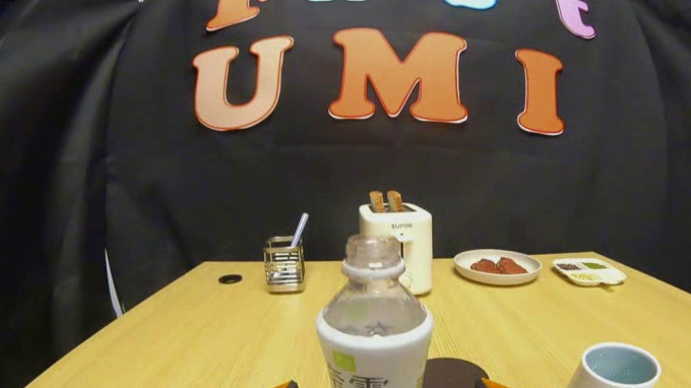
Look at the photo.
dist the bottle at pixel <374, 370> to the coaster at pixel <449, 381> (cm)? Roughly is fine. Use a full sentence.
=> From the bottle at pixel <374, 370> to the coaster at pixel <449, 381> it is 23 cm.
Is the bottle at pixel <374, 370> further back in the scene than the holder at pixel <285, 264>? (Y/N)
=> N
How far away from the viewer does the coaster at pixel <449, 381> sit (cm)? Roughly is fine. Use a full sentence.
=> From where the picture was taken, the coaster at pixel <449, 381> is about 29 cm away.
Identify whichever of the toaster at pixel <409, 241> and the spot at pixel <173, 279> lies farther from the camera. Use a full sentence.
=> Between the toaster at pixel <409, 241> and the spot at pixel <173, 279>, the more distant from the lens is the spot at pixel <173, 279>.
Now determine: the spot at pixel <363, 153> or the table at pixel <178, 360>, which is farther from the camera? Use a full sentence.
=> Of the spot at pixel <363, 153> and the table at pixel <178, 360>, the one sitting further away is the spot at pixel <363, 153>.
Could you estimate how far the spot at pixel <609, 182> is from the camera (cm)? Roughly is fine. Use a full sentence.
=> Seen from the camera, the spot at pixel <609, 182> lies at a depth of 79 cm.
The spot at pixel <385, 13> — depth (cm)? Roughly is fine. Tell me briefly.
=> The spot at pixel <385, 13> sits 82 cm from the camera.
